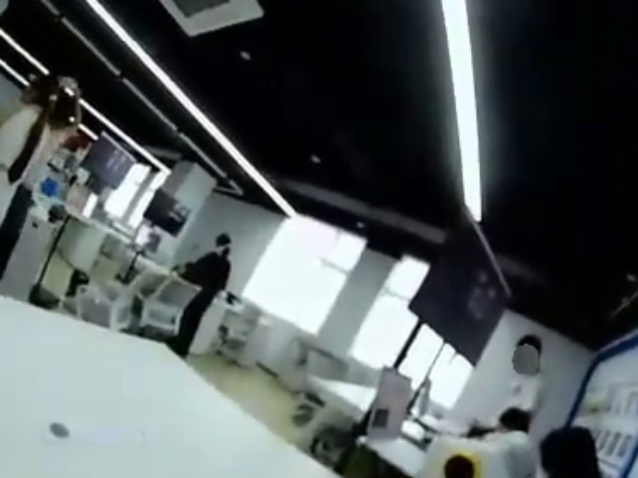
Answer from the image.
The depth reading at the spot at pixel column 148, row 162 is 5.97 m.
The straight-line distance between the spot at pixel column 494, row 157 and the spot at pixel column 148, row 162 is 5.71 m.
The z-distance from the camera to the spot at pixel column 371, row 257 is 4.91 m.
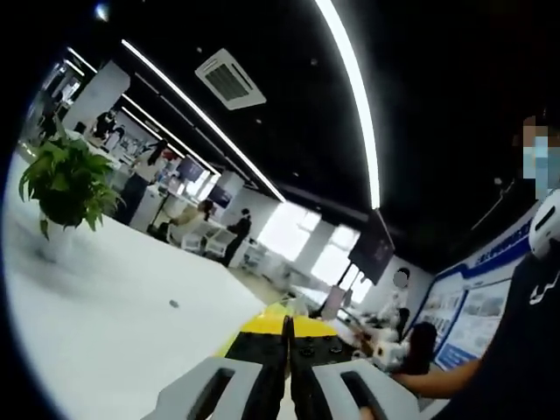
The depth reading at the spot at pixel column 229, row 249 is 3.39 m.
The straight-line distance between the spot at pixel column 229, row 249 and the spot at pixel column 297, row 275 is 1.86 m.
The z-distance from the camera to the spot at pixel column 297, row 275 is 4.46 m.
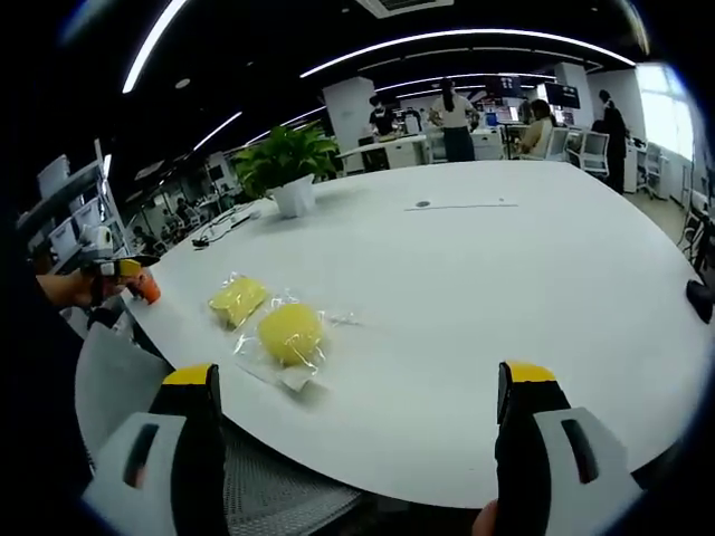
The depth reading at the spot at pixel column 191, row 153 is 4.42 m.
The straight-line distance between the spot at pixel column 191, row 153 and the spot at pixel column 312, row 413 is 6.71 m.
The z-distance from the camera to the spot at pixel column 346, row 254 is 0.48 m.
